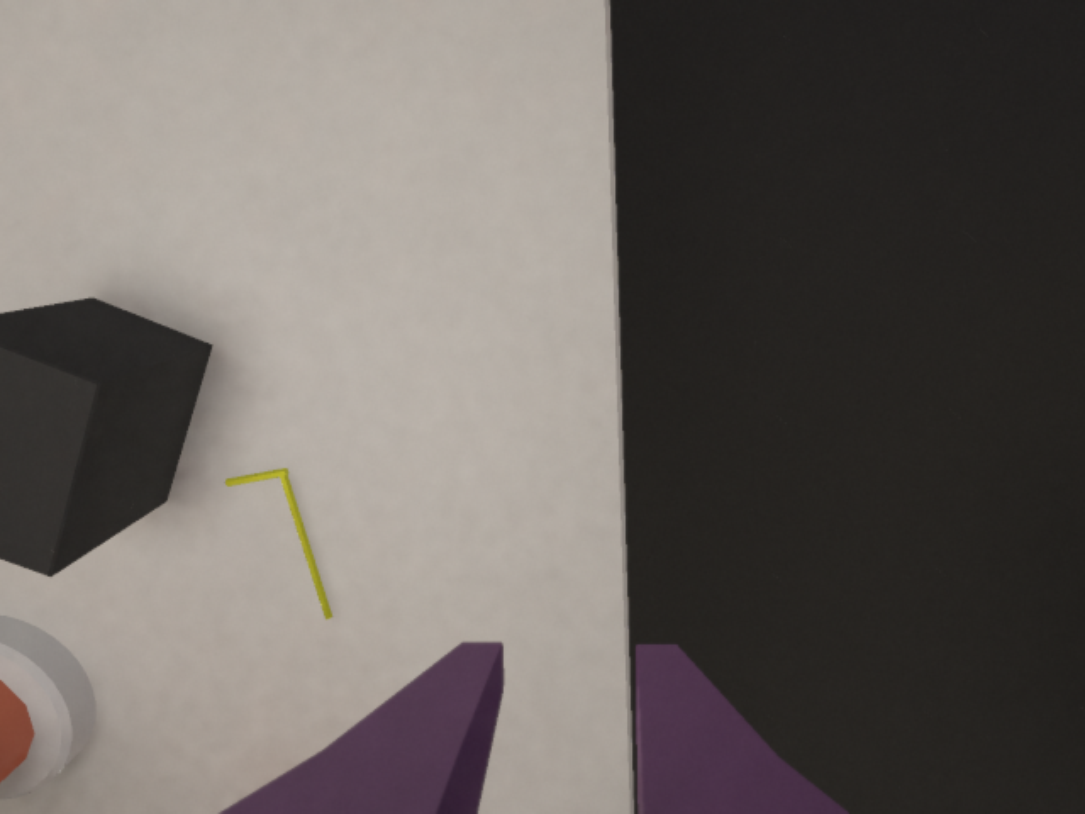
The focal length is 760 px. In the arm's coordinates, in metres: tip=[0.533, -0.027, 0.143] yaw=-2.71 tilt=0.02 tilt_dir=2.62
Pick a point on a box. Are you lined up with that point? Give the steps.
Box: pixel (53, 429)
Going straight down, the gripper lands at: (602, 354)
Error right in the picture ≈ -0.185 m
Error up in the picture ≈ -0.013 m
Picture right, in the arm's axes = (cos(yaw), sin(yaw)) = (cos(-2.71), sin(-2.71)) = (-0.908, -0.418)
Picture up, in the arm's axes = (-sin(yaw), cos(yaw)) = (0.418, -0.908)
Move = error right * picture right + error up * picture up = -0.185 * (-0.908, -0.418) + (-0.013) * (0.418, -0.908) = (0.163, 0.089) m
New position = tip + move = (0.533, -0.027) + (0.163, 0.089) = (0.696, 0.062) m
Length of the move = sqrt(0.163^2 + 0.089^2) = 0.186 m
Lined up (within 0.02 m)? 0.186 >= 0.02, so no
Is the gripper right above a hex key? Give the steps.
Hex key: pixel (297, 521)
Going straight down, the gripper lands at: (602, 354)
Error right in the picture ≈ -0.138 m
Error up in the picture ≈ -0.077 m
Picture right, in the arm's axes = (cos(yaw), sin(yaw)) = (cos(-2.71), sin(-2.71)) = (-0.908, -0.418)
Picture up, in the arm's axes = (-sin(yaw), cos(yaw)) = (0.418, -0.908)
Move = error right * picture right + error up * picture up = -0.138 * (-0.908, -0.418) + (-0.077) * (0.418, -0.908) = (0.093, 0.128) m
New position = tip + move = (0.533, -0.027) + (0.093, 0.128) = (0.626, 0.101) m
Length of the move = sqrt(0.093^2 + 0.128^2) = 0.158 m
Lined up (within 0.02 m)? 0.158 >= 0.02, so no
